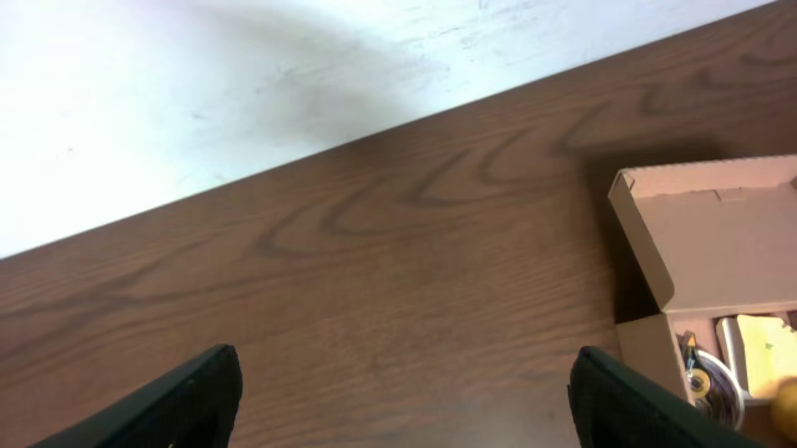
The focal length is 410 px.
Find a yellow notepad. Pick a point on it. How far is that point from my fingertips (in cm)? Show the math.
Where the fingertips would meet: pixel (397, 367), depth ≈ 9.5 cm
Yellow notepad: pixel (767, 335), depth ≈ 41.8 cm
Ahead = object depth − fingertip depth = 41.8 − 9.5 = 32.3 cm
Right of the fingertips ≈ 38.4 cm
Down from the fingertips ≈ 8.2 cm
Straight-line distance = √(ahead² + right² + down²) = √(32.3² + 38.4² + 8.2²) = 50.8 cm
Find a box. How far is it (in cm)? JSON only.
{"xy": [706, 213], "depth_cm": 41.4}
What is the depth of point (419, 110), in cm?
53.2
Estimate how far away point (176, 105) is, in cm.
38.6
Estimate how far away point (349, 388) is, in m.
0.443
